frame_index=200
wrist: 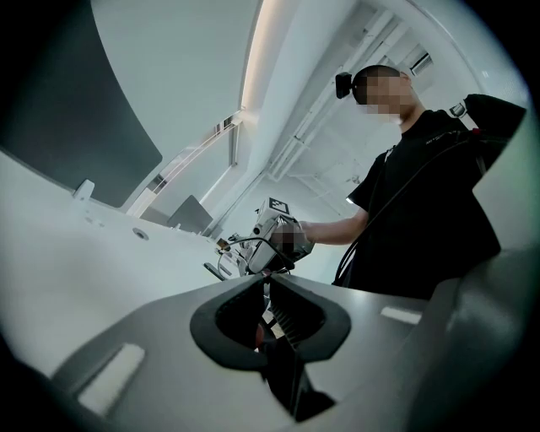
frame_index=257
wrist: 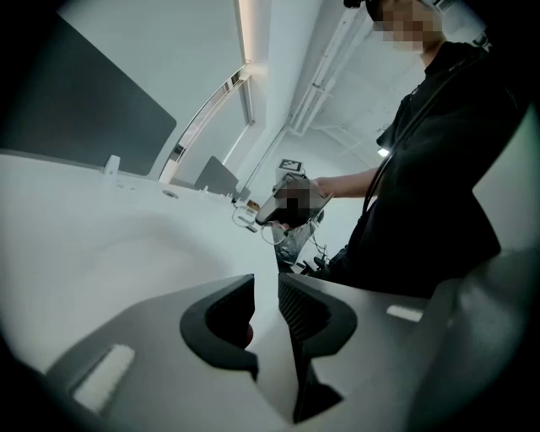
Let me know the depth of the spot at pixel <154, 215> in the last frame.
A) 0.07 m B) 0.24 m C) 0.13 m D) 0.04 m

B

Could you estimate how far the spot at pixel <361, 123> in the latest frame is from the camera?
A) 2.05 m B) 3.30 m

A

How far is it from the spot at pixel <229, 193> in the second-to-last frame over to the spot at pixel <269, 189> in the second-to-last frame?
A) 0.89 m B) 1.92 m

B

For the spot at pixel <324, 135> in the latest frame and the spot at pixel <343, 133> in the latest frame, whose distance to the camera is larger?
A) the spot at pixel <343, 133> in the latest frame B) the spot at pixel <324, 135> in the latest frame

B

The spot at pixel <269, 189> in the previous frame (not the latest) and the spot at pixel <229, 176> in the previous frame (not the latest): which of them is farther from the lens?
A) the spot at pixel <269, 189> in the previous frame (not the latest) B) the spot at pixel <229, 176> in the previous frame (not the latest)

A

